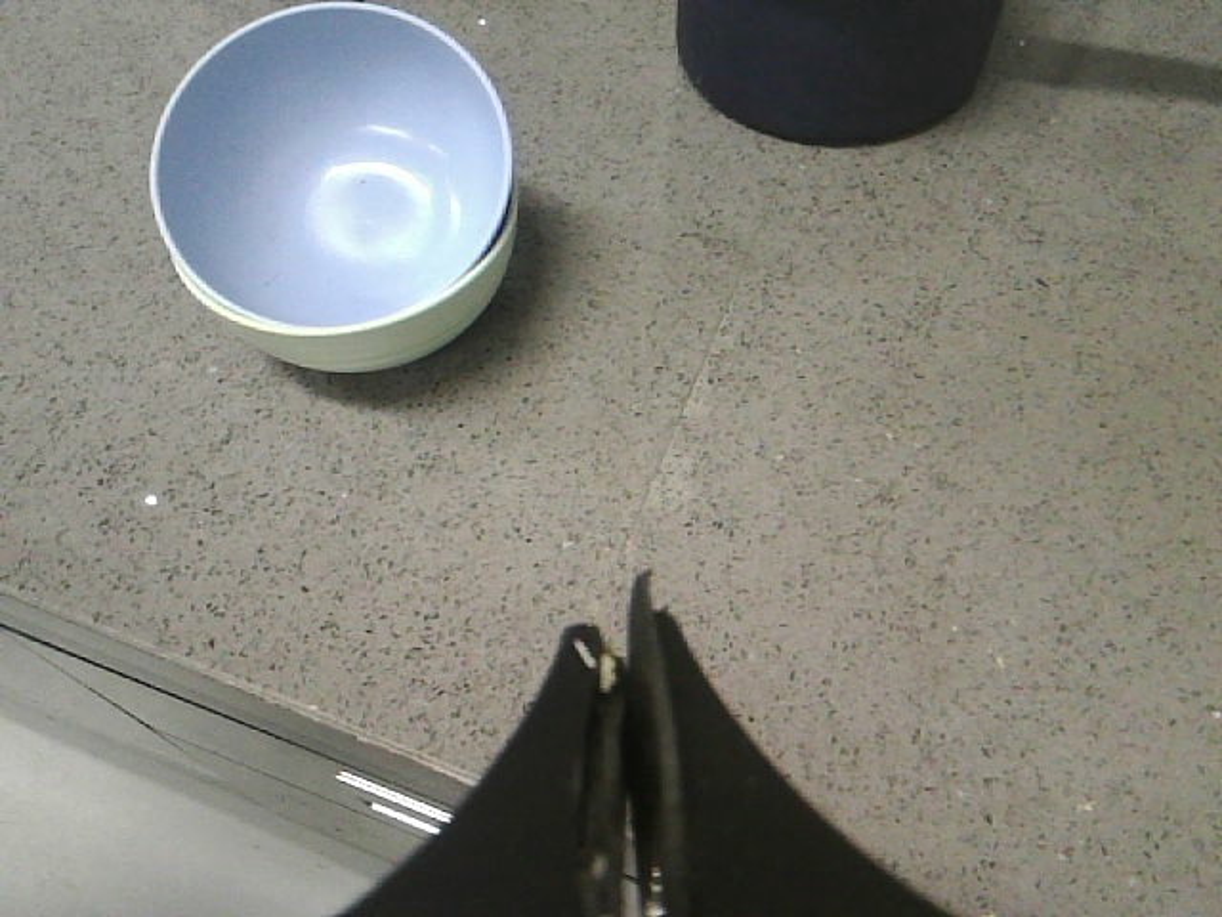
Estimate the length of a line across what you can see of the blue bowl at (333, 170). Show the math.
Real span ≈ 13.2 cm
Edges: (151, 165), (510, 165)
Span in the image = 510 − 151 = 359 px
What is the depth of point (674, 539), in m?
0.342
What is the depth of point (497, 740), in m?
0.305
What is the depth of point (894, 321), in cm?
39.5
